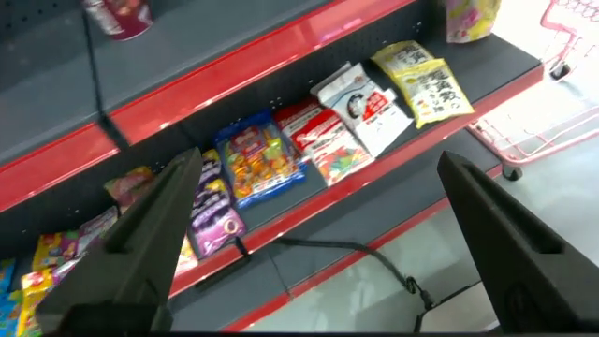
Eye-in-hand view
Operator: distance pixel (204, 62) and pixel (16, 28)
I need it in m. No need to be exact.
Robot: 0.39 m.
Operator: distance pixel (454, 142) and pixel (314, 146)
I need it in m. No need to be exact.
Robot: 0.69 m.
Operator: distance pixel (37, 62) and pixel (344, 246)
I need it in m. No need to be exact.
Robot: 0.88 m.
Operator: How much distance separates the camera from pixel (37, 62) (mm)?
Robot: 437 mm.
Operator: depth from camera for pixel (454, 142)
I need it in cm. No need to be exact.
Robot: 116 cm.
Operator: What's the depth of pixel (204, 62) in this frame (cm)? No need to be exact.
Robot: 34 cm.
